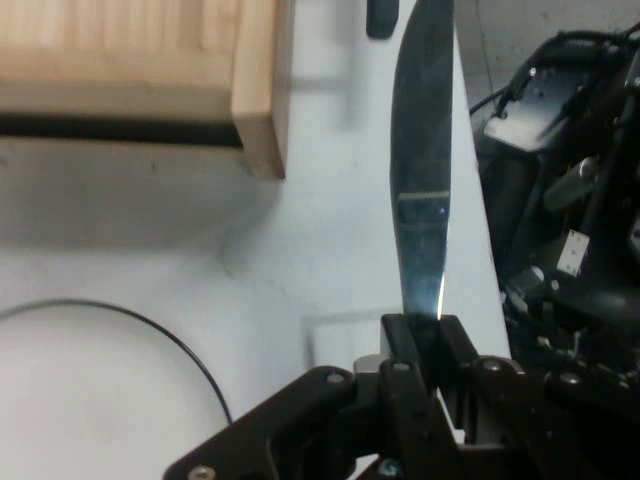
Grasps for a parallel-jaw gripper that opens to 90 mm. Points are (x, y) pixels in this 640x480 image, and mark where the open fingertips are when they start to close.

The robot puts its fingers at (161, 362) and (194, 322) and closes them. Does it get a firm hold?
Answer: Yes

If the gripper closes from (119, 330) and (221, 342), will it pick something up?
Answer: No

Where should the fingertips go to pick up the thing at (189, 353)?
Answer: [[146, 349], [175, 308]]

